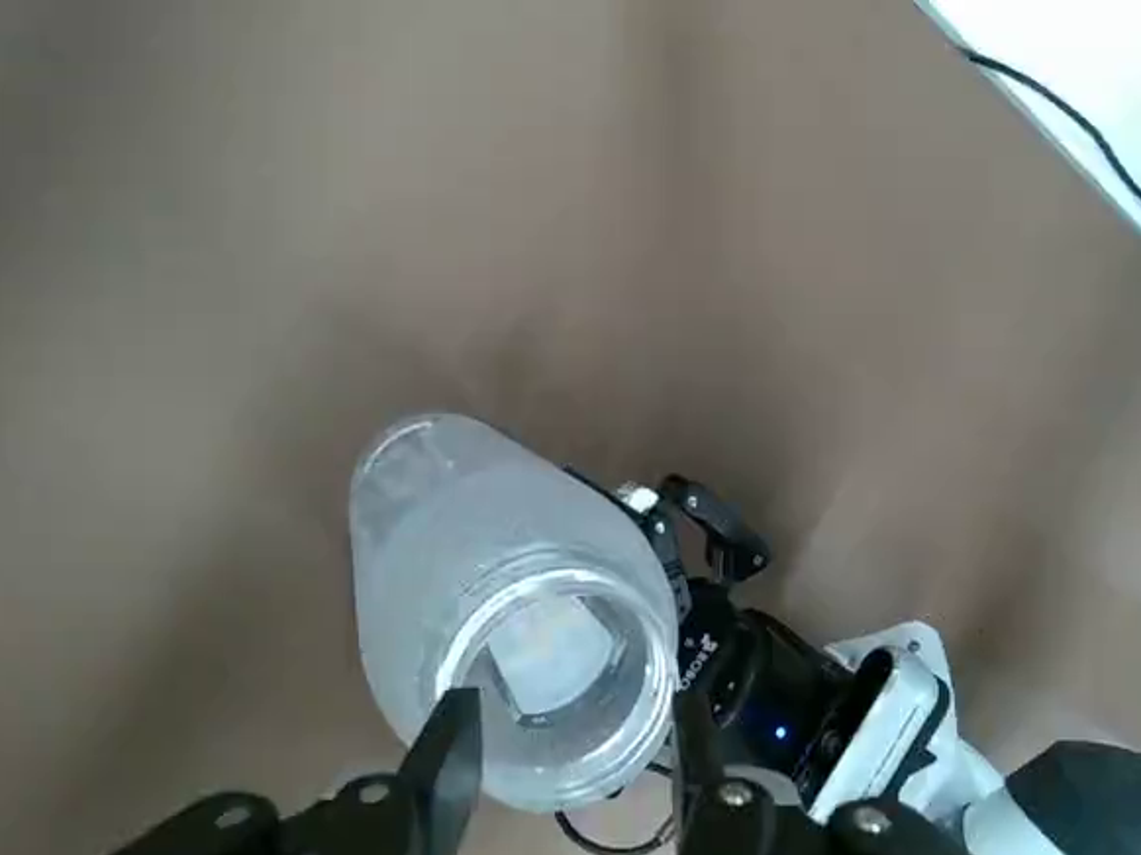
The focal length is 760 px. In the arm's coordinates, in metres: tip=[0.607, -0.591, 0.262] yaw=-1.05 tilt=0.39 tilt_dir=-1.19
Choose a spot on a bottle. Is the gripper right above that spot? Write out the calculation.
Bottle: pixel (508, 583)
Where the gripper would land: (521, 644)
Gap right in the picture ≈ -0.005 m
Gap up in the picture ≈ 0.020 m
Picture right, in the arm's axes = (cos(yaw), sin(yaw)) = (cos(-1.05), sin(-1.05)) = (0.498, -0.867)
Picture up, in the arm's axes = (-sin(yaw), cos(yaw)) = (0.867, 0.498)
Move = gap right × picture right + gap up × picture up = -0.005 × (0.498, -0.867) + 0.020 × (0.867, 0.498) = (0.015, 0.014) m
Goal = tip + move = (0.607, -0.591) + (0.015, 0.014) = (0.622, -0.577) m
Distance to move = √(0.015² + 0.014²) = 0.021 m
Lined up (within 0.02 m)? 0.021 ≥ 0.02, so no
